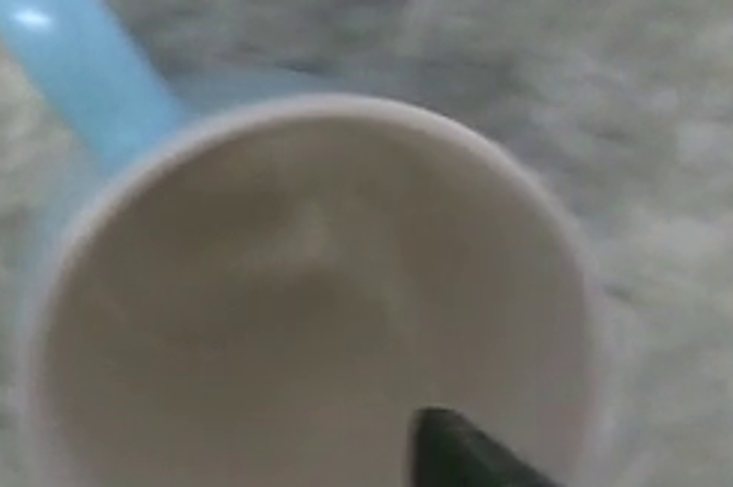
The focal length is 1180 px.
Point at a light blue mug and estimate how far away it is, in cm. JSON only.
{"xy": [282, 261], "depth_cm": 24.5}
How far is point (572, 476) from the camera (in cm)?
16.6
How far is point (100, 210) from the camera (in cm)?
14.3
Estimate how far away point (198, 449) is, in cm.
19.7
